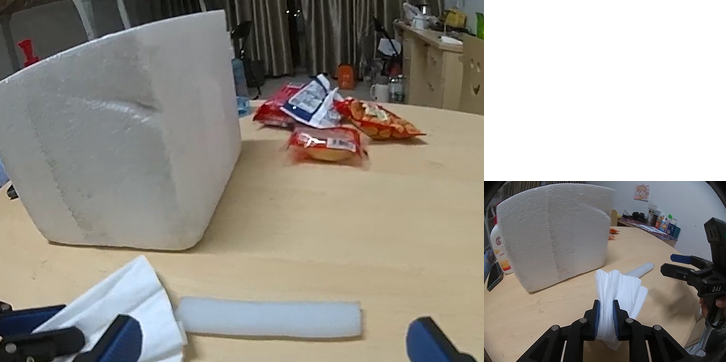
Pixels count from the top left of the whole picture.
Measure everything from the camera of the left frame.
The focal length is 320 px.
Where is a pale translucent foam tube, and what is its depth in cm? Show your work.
Position in the image: (270, 318)
Opposite edges: (269, 339), (270, 301)
Apparent size = √((270 − 269)² + (339 − 301)²) = 38 px
Physical size ≈ 2.2 cm
Distance = focal length × physical size / apparent size = 320 × 2.2 / 38 = 18.5 cm
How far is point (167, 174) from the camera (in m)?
0.188
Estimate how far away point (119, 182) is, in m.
0.194
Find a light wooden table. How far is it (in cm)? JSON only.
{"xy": [454, 288], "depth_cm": 18.2}
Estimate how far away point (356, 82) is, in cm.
300.2
